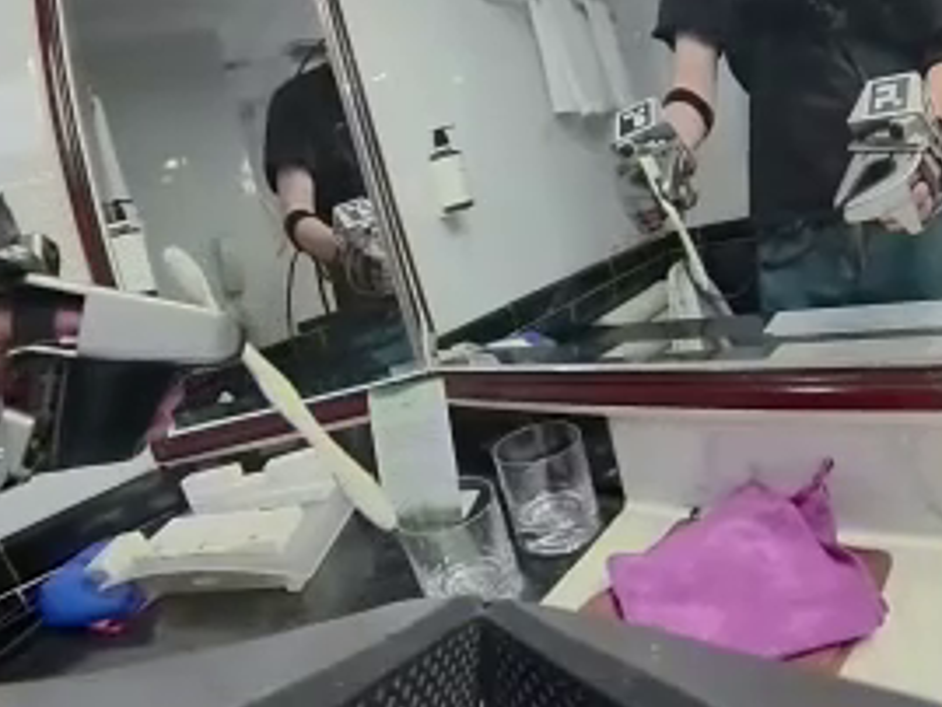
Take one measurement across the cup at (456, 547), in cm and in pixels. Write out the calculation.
Physical span ≈ 7.2 cm
Opposite edges: (410, 563), (506, 531)
Span in the image = √((506 − 410)² + (563 − 531)²) = 101 px
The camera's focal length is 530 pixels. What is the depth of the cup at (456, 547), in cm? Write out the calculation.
Depth = focal length × physical span ÷ span in the image = 530 × 7.2 ÷ 101 = 37.8 cm
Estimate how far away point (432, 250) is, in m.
1.01
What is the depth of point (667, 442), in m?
0.41
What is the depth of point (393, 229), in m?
0.93
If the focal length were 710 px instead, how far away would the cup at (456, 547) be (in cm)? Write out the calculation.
Depth = focal length × physical span ÷ span in the image = 710 × 7.2 ÷ 101 = 50.6 cm
